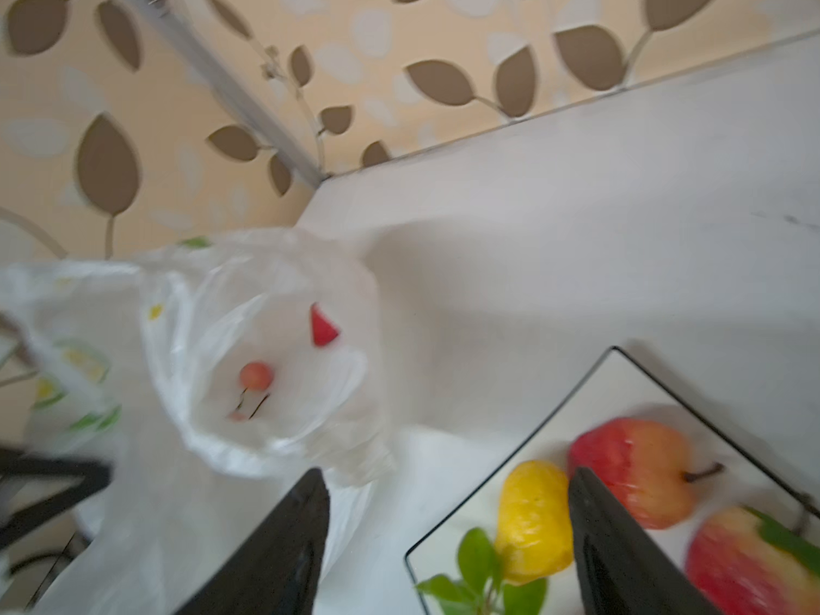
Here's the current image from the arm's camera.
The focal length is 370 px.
Input: The orange-red fruit at column 752, row 579 is the target. Does the plate at column 618, row 389 need to go farther from the camera or closer to it to reach it? Answer with one word.
Output: closer
Input: Quick one: left or right to back the gripper off from the orange-red fruit at column 752, row 579?
Output: left
Input: Should the gripper move to the right or to the left in order to line up with the plate at column 618, row 389?
Output: right
Input: If the robot picked up the orange-red fruit at column 752, row 579 and carried it over to the plate at column 618, row 389, would it move up or down in the image?
Output: up
